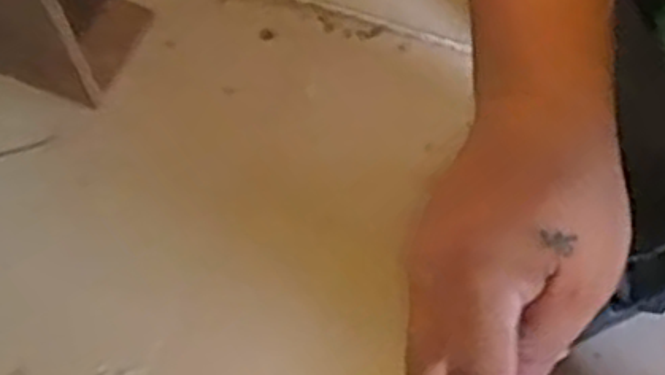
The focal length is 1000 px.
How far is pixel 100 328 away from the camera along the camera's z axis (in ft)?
4.287

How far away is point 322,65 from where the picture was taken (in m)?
1.434

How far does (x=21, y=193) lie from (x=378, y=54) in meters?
0.523

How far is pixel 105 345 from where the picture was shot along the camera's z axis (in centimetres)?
129.7

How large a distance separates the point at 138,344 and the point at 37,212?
0.241 meters

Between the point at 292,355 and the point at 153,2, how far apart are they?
556mm

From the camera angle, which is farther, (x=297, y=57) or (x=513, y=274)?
(x=297, y=57)

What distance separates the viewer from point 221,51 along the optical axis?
4.725ft

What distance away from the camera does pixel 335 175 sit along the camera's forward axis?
1.381m

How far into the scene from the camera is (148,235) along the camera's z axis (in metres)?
1.364

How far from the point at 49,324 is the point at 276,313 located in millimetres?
286

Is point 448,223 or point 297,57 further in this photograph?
point 297,57

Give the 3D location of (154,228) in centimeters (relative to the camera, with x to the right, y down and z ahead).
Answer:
(-23.4, 5.2, 136.6)

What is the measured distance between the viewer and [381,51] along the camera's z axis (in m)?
1.434

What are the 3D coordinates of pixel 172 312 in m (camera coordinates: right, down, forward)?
(-0.201, 0.156, 1.310)

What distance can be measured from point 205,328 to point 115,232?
7.30 inches

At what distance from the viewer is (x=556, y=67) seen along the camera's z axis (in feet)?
1.189

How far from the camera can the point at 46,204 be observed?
1387 millimetres

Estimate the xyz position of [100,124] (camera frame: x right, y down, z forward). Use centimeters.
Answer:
(-32.1, -8.9, 142.8)

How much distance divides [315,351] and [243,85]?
1.294 ft
